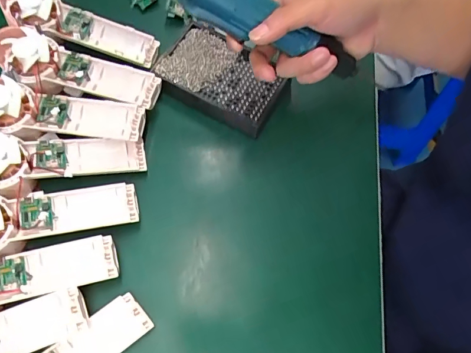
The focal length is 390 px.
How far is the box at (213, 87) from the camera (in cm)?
44.2
